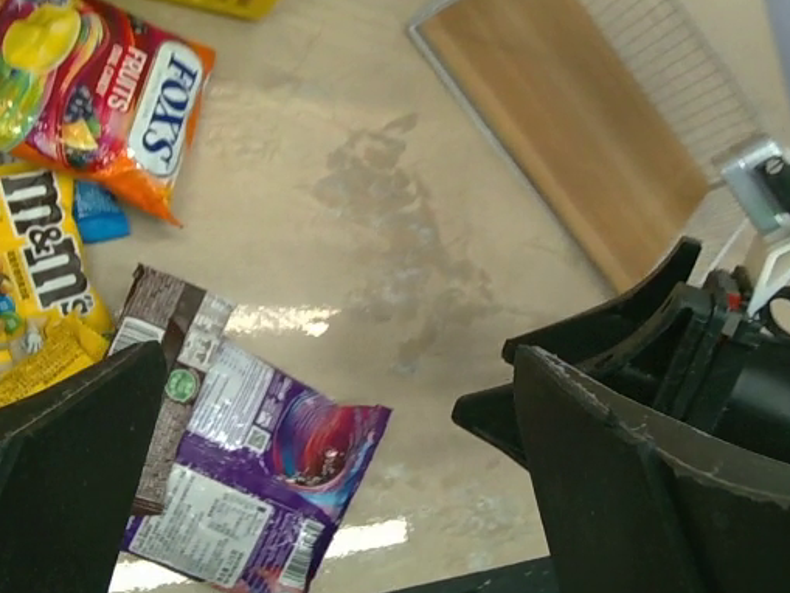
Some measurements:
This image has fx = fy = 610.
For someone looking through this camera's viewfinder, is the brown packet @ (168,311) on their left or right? left
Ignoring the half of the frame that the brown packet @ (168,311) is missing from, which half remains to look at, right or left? left
